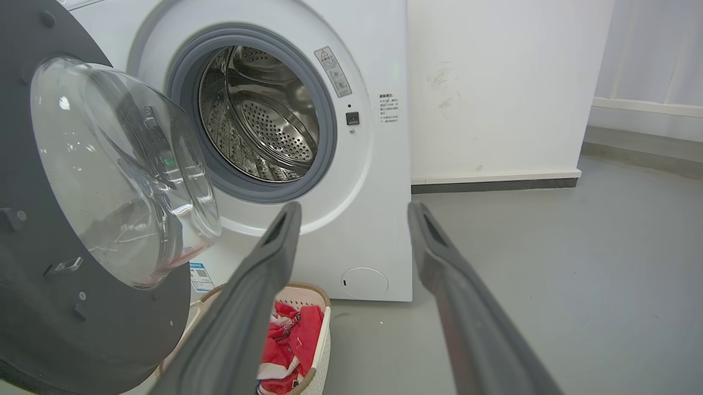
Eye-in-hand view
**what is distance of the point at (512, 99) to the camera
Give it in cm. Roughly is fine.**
About 93 centimeters

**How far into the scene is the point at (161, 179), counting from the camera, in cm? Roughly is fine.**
About 31 centimeters

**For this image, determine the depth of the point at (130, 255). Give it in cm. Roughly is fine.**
About 26 centimeters

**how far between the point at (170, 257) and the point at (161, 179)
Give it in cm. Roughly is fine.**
About 9 centimeters

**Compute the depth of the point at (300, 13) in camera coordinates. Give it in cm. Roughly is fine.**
About 41 centimeters

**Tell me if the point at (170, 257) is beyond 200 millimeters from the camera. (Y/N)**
Y

